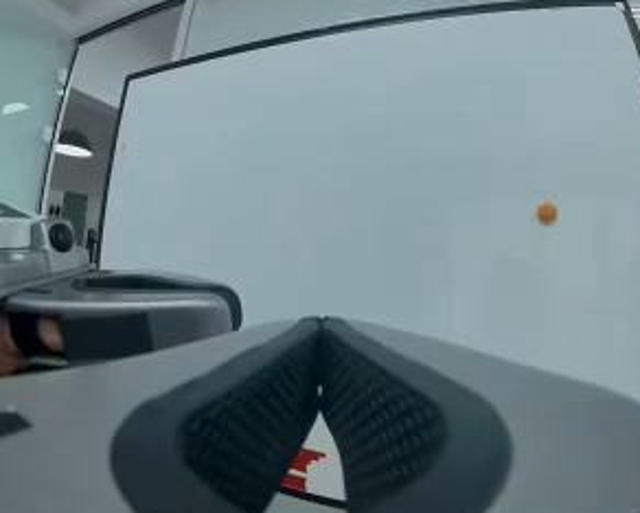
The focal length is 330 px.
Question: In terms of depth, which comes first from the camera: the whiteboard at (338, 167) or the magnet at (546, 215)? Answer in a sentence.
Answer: It looks like the magnet is nearer.

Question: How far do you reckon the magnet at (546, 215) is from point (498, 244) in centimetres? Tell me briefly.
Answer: About 8.7 centimeters.

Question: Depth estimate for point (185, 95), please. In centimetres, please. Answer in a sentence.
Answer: Its depth is about 67.7 centimeters.

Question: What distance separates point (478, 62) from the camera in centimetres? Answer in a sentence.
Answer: That's 46.7 centimeters.

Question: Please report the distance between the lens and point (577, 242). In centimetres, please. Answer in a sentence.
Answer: It's about 43.9 centimeters away.

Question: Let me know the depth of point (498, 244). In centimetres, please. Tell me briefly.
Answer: Close to 47.9 centimeters.

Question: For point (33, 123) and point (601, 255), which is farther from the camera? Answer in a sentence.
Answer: Point (33, 123) is further away.

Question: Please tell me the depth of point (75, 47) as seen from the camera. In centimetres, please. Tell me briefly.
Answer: Depth: 137.5 centimeters.

